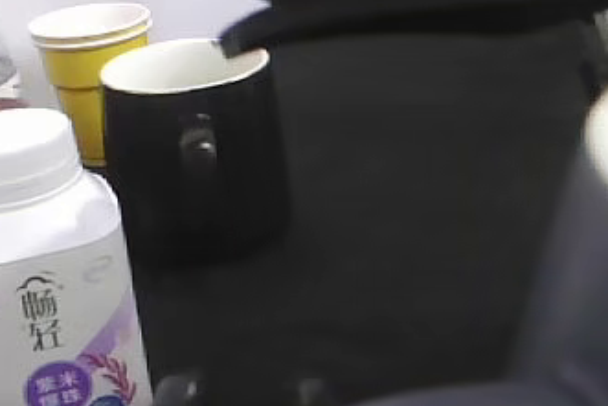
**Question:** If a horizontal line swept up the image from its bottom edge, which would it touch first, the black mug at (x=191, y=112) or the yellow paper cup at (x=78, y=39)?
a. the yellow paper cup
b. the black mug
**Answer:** b

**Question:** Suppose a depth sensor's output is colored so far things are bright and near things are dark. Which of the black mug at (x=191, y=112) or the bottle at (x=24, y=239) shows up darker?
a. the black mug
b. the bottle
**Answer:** b

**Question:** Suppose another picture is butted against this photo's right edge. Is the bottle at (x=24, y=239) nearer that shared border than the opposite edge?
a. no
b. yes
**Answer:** a

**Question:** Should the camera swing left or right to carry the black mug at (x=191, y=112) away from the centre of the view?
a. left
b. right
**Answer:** b

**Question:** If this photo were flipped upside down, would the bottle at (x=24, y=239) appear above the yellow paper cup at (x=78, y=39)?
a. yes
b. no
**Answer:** a

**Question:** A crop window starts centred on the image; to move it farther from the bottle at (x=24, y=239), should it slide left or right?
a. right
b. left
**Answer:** a

